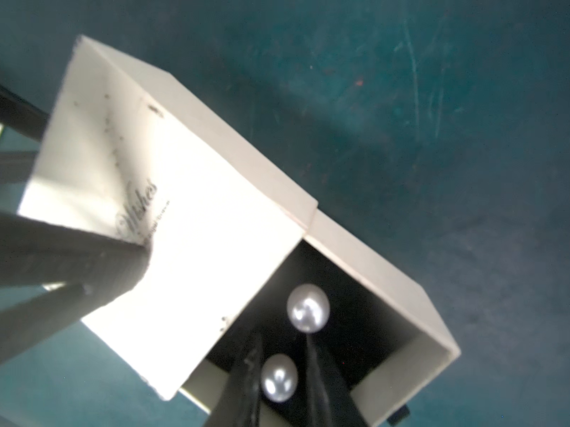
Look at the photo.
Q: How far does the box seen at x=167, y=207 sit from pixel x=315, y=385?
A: 65 mm
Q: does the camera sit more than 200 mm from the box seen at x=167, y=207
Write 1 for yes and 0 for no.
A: 0
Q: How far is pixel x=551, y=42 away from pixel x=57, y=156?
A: 156 mm
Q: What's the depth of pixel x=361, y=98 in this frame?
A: 87 mm
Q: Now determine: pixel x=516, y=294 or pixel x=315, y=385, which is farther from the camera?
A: Pixel x=516, y=294
